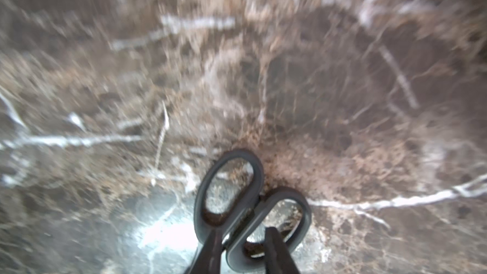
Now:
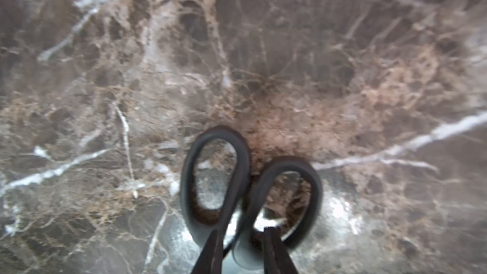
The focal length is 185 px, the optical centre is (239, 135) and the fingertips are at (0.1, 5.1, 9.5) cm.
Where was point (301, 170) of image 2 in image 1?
[298, 201]
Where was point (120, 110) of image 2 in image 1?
[166, 111]
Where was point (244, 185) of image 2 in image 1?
[253, 201]
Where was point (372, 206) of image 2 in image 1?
[340, 243]
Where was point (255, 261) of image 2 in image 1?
[243, 265]
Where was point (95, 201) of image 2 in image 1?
[111, 178]
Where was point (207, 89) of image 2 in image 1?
[244, 118]
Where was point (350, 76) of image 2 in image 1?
[348, 144]
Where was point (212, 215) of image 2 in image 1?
[215, 218]
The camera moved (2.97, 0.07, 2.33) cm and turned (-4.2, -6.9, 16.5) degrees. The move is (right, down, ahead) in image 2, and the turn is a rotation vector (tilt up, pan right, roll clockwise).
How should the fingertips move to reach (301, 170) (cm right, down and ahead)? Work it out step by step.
Same point in image 1: (298, 201)
Lens distortion: small
Without the rotation = (298, 201) rotated by (4.2, 6.9, -16.5) degrees = (337, 166)
Shift in x = 337 − 301 = 36 px
Pixels from centre = 337 − 239 = 98 px
Depth = (focal length × move right − pixels from centre × move ahead) / shift = (185 × 2.97 − 98 × 2.33) / 36 = (549.45 − 228.34) / 36 = 321.11 / 36 = 8.9 cm
Right of the camera = (x − centre x) × depth / focal length = (301 − 239) × 8.9 / 185 = 3.0 cm
Down from the camera = (y − centre y) × depth / focal length = (170 − 135) × 8.9 / 185 = 1.7 cm
From the fingertips = (right, down, depth) − fingertips = (3.0, 1.7, 8.9) − (0.1, 5.1, 9.5) = (2.9, -3.4, -0.6) cm
Would the fingertips close on that exact spot? no
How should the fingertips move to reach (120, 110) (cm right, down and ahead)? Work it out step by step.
Same point in image 1: (166, 111)
Lens distortion: small
Without the rotation = (166, 111) rotated by (4.2, 6.9, -16.5) degrees = (184, 117)
Shift in x = 184 − 120 = 64 px
Pixels from centre = 184 − 239 = -55 px
Depth = (focal length × move right − pixels from centre × move ahead) / shift = (185 × 2.97 − (-55) × 2.33) / 64 = (549.45 − (-128.15)) / 64 = 677.6 / 64 = 10.6 cm
Right of the camera = (x − centre x) × depth / focal length = (120 − 239) × 10.6 / 185 = -6.8 cm
Down from the camera = (y − centre y) × depth / focal length = (110 − 135) × 10.6 / 185 = -1.4 cm
From the fingertips = (right, down, depth) − fingertips = (-6.8, -1.4, 10.6) − (0.1, 5.1, 9.5) = (-6.9, -6.5, 1.1) cm
Would the fingertips close on that exact spot? no
